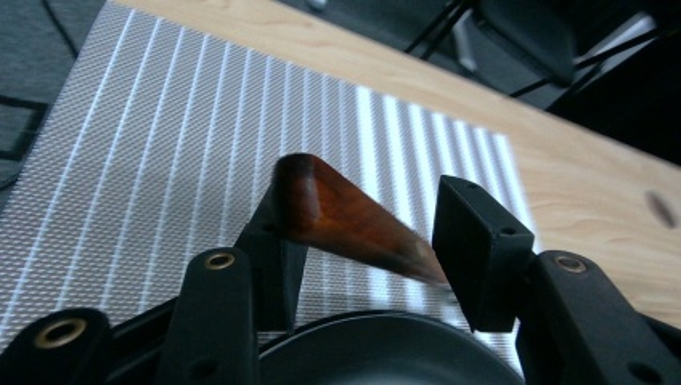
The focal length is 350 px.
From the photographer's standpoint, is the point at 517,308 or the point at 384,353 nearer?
the point at 517,308

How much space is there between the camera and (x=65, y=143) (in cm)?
14.6

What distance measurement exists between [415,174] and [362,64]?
0.095 metres

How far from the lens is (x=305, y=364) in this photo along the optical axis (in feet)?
0.429

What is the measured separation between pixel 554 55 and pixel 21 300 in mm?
1186

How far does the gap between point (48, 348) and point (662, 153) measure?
1695mm

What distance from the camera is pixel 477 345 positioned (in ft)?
0.518

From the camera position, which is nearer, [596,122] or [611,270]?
[611,270]

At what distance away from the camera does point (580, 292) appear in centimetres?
6.0

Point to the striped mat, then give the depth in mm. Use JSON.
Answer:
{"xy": [161, 161], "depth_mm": 161}

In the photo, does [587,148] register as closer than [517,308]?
No

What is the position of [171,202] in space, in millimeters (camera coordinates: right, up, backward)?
(-75, -4, -154)

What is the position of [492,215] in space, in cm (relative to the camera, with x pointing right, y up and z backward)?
(3.5, -0.5, -8.0)

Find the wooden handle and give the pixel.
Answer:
(346,217)

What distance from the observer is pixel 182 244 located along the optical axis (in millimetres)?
148

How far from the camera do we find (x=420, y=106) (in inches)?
10.64

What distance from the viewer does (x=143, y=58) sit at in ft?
0.593

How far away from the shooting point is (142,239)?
0.468ft

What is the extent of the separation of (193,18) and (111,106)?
3.23 inches
